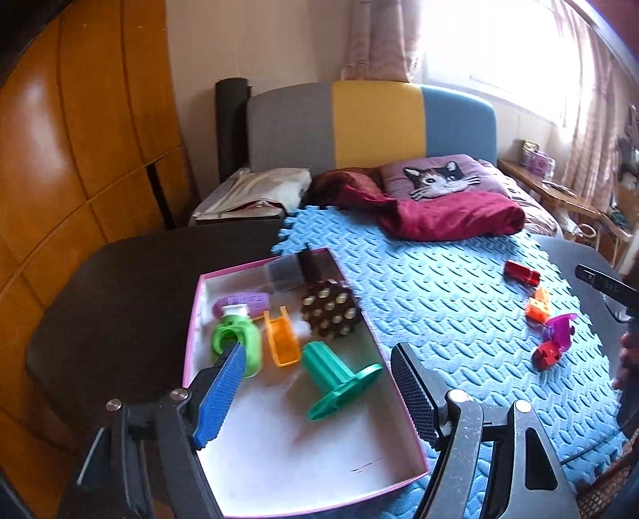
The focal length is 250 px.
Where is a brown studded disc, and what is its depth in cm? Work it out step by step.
Position in the image: (330, 315)
Edges: (319, 281), (338, 335)
Size in pixels = √((338 − 319)² + (335 − 281)²) = 57 px
Actual size ≈ 6.0 cm
Distance = focal length × actual size ÷ size in pixels = 250 × 6.0 ÷ 57 = 26.3 cm
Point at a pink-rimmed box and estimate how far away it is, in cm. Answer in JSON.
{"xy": [280, 471], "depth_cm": 15.8}
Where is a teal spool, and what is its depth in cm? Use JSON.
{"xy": [340, 379], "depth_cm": 18.7}
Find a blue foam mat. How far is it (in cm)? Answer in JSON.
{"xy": [439, 304], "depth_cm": 28.9}
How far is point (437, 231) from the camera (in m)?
0.387
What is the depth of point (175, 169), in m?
1.079
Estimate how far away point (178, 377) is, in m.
0.247
